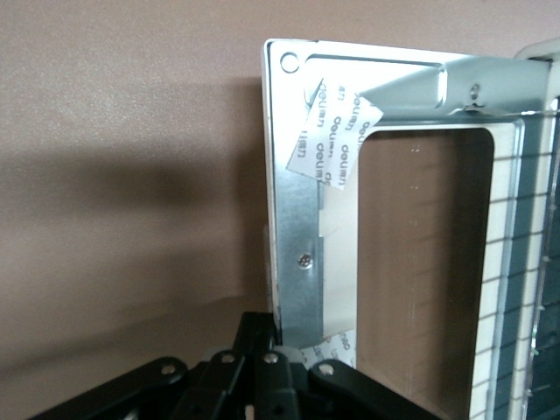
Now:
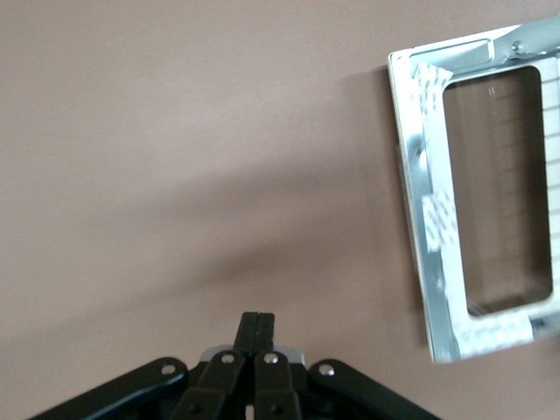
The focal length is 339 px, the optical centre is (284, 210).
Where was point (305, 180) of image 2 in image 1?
[67, 277]
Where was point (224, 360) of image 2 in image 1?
on the gripper
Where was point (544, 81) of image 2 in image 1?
[498, 158]
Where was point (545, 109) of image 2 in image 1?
[494, 200]
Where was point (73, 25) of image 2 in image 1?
out of view
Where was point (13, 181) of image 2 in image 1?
out of view
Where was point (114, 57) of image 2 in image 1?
out of view
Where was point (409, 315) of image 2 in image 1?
out of view
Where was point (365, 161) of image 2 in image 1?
[206, 245]
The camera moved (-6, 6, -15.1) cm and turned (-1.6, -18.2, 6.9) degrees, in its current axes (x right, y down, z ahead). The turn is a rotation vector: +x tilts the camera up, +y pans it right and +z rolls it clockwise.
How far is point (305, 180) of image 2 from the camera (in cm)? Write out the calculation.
Same point in image 1: (67, 277)
Lens distortion: small
With the camera's turn undone = (67, 277) rotated by (1.6, 18.2, -6.9) degrees = (205, 276)
Shift in x = 205 − 305 = -100 px
Pixels from centre = 205 − 284 = -79 px
Depth = (focal length × move right − pixels from centre × move ahead) / shift = (339 × (-6) − (-79) × (-15.1)) / (-100) = (-2034 − 1192.9) / (-100) = -3226.9 / (-100) = 32.3 cm
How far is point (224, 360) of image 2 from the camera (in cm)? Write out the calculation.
Same point in image 1: it moves with the camera, so can't triangulate
Depth by eye ≈ 10.7 cm
